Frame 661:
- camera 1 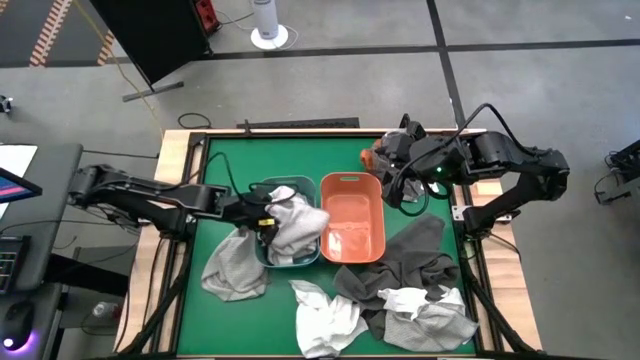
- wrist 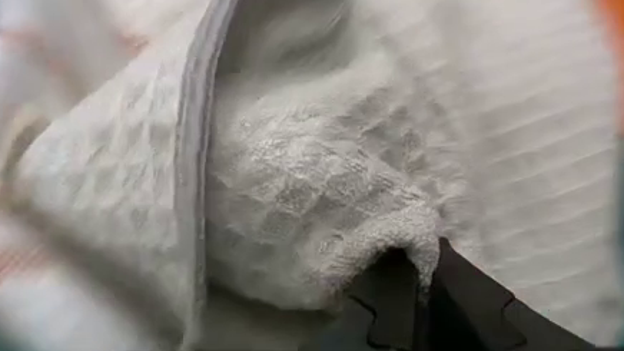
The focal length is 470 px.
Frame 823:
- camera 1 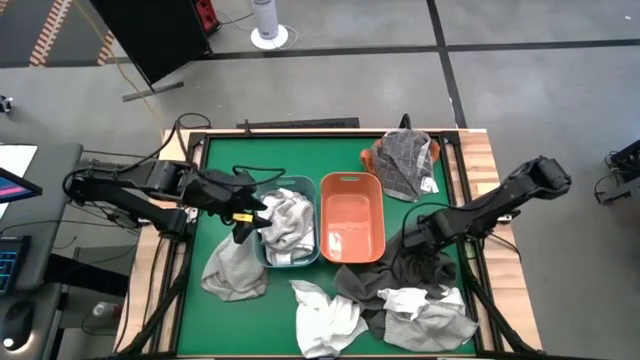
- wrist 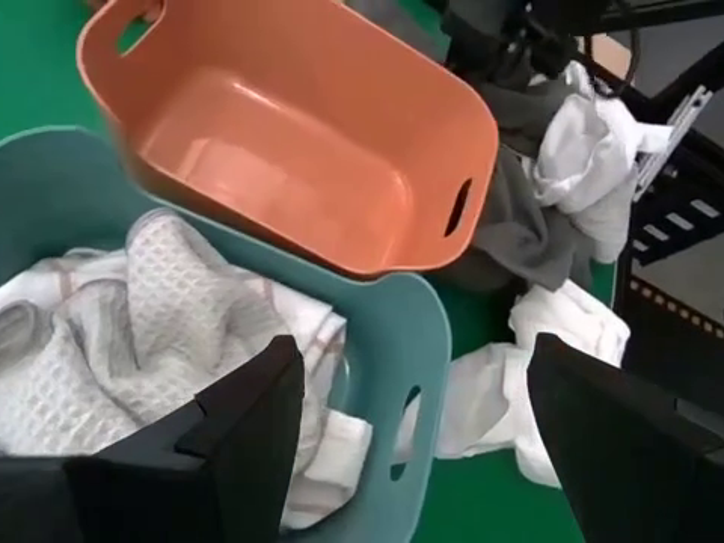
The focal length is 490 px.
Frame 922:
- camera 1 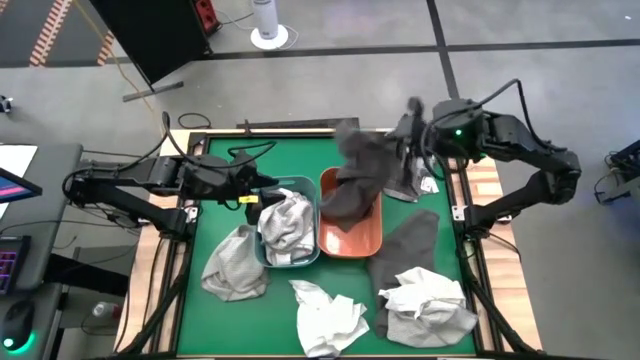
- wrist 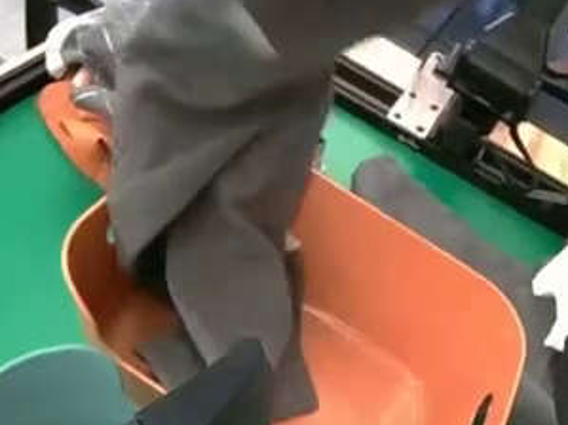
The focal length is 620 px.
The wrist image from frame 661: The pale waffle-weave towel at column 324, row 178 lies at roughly 9 cm from the camera.
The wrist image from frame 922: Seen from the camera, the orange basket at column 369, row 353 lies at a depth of 51 cm.
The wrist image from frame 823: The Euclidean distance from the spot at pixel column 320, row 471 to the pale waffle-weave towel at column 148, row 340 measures 13 cm.
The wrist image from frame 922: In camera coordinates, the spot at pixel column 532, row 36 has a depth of 59 cm.
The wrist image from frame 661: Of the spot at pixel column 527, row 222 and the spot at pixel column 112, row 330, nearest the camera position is the spot at pixel column 112, row 330.
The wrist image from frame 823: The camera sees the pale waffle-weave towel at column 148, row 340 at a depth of 27 cm.
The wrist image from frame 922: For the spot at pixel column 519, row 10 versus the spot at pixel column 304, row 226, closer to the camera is the spot at pixel column 304, row 226.
